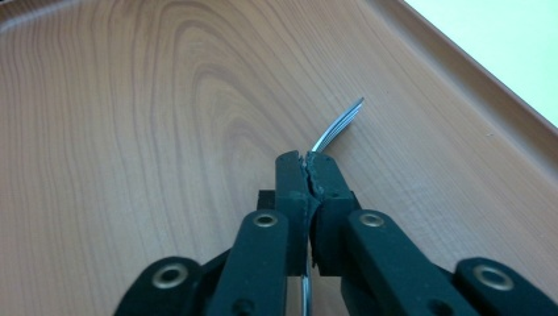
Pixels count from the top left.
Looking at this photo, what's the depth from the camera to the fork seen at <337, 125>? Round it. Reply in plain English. 14 cm, roughly.
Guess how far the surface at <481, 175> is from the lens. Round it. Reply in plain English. It's about 13 cm away.
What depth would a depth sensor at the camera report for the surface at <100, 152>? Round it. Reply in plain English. 15 cm, roughly.
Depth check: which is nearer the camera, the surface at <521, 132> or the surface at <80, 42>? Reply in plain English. The surface at <521, 132> is nearer.
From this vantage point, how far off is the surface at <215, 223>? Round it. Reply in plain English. It's about 13 cm away.
